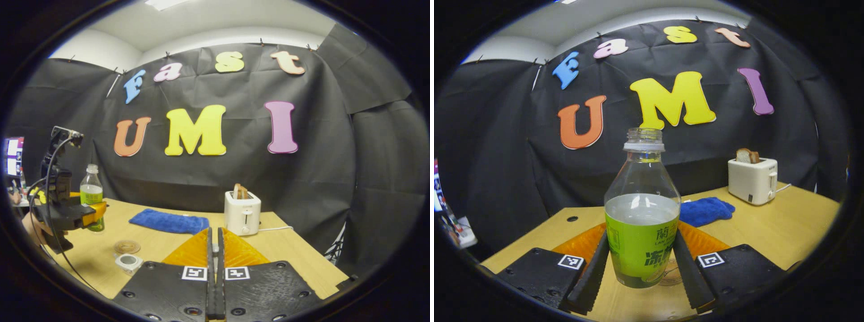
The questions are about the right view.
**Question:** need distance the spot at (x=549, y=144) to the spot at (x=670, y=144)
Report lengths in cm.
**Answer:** 61.2 cm

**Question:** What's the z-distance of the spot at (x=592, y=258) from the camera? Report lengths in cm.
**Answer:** 7.0 cm

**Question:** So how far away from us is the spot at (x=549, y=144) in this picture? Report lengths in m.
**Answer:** 0.613 m

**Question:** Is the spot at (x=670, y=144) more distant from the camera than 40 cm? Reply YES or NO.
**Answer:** YES

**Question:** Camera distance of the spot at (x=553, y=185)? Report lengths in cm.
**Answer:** 64.2 cm

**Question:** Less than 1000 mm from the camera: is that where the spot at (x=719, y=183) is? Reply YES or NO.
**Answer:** YES

